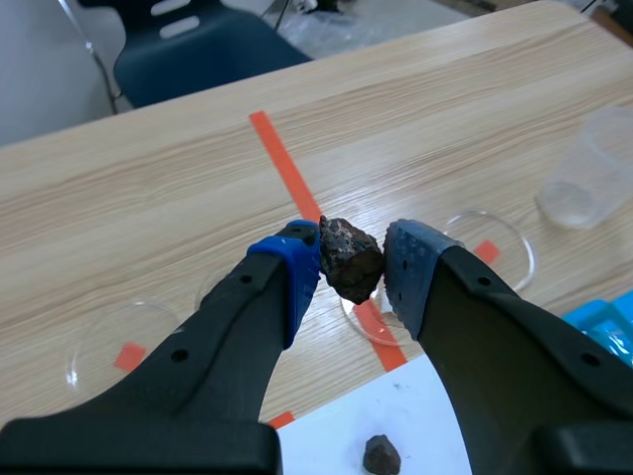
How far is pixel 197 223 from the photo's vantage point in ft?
1.278

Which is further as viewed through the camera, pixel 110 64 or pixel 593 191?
pixel 110 64

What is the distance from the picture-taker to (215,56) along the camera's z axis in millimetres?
1021

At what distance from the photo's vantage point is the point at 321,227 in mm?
144

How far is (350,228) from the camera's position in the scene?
14.3 cm

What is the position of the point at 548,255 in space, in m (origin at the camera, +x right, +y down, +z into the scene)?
(0.225, 0.017, 0.379)

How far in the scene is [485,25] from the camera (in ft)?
1.896

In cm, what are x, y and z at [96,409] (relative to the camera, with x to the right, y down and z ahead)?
(-3.7, 2.9, 6.5)

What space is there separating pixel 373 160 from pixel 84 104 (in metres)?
0.991

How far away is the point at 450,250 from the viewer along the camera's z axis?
4.34 inches

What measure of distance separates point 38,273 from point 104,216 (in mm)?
76

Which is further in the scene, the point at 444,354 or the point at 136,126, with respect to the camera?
the point at 136,126

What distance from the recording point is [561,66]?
1.744ft

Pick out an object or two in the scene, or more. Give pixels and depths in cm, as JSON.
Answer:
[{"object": "mineral", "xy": [351, 258], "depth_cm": 13.7}]

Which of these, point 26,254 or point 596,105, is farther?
point 596,105

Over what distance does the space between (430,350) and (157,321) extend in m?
0.278

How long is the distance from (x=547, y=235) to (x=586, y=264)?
42 millimetres

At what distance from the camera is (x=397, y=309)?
0.138 meters
